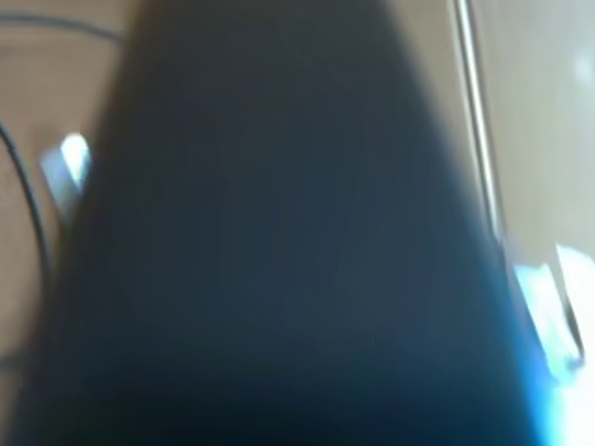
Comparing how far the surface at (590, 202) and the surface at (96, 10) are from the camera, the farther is the surface at (590, 202).
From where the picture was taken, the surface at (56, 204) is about 48.3 centimeters away.
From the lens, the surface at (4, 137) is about 43.2 centimeters away.
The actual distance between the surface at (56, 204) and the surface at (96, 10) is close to 31.6 centimeters.
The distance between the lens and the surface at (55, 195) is 48.3 centimeters.
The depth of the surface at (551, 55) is 86.7 centimeters.
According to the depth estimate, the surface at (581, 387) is 104.3 centimeters from the camera.
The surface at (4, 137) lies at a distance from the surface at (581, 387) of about 98.6 centimeters.
